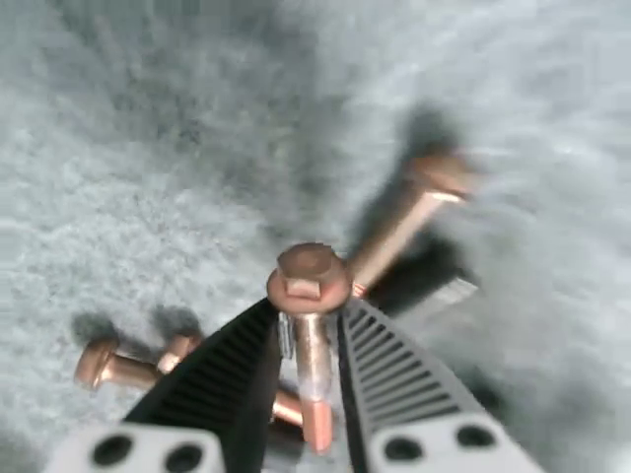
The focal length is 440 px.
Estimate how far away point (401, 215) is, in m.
0.125
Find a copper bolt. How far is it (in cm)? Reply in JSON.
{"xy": [100, 365], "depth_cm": 15.2}
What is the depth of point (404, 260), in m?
0.140
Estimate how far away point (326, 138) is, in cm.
12.3
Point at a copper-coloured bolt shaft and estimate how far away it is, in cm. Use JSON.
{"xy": [441, 176], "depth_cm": 11.5}
